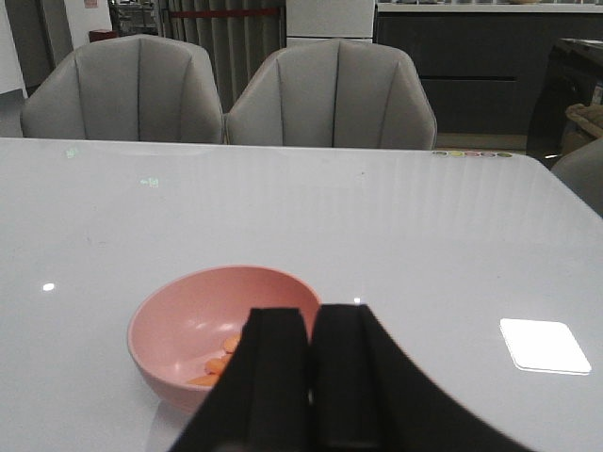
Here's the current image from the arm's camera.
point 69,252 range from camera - 530 millimetres
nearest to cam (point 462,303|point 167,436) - point 167,436
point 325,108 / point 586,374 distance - 888 millimetres
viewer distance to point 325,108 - 1150 millimetres
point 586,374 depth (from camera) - 368 millimetres
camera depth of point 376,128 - 1109 millimetres
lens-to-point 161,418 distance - 325 millimetres
